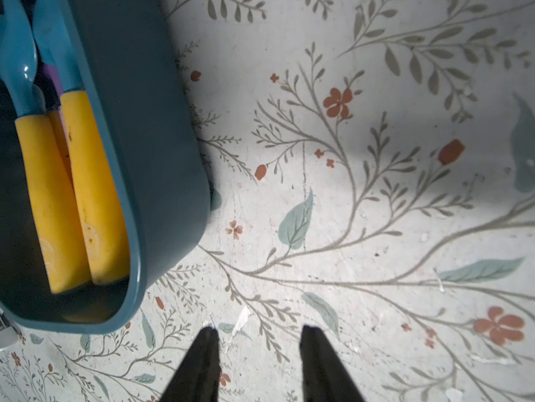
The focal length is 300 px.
Question for the scene: gripper goes 6.7 cm ahead in its facing direction — is the yellow handle at x=50, y=191 still beyond it?
1: Yes
2: No
1
How far does the yellow handle at x=50, y=191 sit to either side of the jaws?
1: right 13.6 cm
2: left 13.6 cm
2
